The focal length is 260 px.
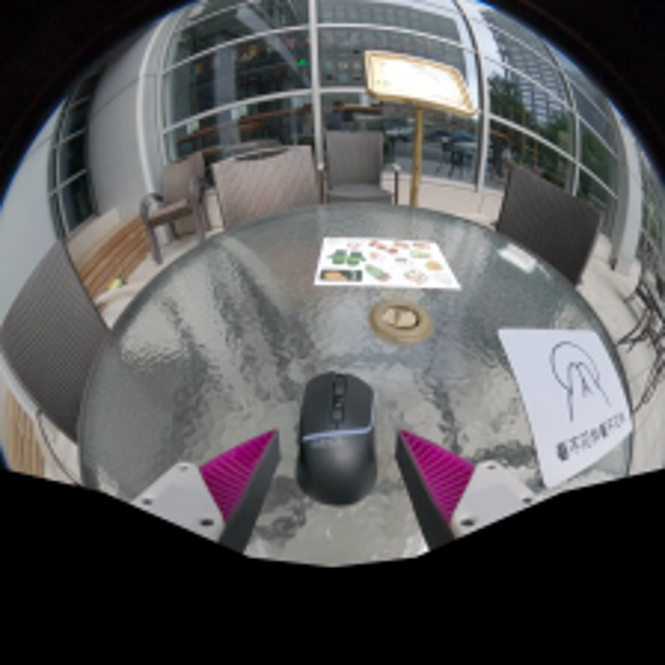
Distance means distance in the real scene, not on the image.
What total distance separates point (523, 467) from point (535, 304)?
0.280 metres

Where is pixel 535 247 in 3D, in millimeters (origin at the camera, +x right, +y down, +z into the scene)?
(894, -369, 830)

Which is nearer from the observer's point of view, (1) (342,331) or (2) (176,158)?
(1) (342,331)

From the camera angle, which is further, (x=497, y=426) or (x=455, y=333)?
(x=455, y=333)

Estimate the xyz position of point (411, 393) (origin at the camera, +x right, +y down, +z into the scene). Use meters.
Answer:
(0.075, 0.059, 0.237)

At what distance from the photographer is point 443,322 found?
30.3cm

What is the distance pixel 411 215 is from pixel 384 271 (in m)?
0.281

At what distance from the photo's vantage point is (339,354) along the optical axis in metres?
0.275

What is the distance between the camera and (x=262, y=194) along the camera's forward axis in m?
1.072

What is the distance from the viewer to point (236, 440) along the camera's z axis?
0.208 metres

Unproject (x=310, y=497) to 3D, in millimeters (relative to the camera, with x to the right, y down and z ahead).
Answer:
(-18, 129, 172)

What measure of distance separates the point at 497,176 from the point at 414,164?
2323 millimetres

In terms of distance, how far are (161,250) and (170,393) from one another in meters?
2.934

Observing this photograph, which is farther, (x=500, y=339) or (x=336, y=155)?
(x=336, y=155)

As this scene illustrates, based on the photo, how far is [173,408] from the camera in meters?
0.229

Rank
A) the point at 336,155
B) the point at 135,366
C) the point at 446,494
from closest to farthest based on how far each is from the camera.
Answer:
the point at 446,494 → the point at 135,366 → the point at 336,155

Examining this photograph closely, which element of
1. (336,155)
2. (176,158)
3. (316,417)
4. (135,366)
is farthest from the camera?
(176,158)

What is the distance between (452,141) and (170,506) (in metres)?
3.203

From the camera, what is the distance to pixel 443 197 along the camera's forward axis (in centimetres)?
237.2

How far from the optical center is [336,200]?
1.800m

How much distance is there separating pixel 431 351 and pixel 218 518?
0.843 ft

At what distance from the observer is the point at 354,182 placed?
210.2 centimetres

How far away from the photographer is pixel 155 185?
2.005 metres
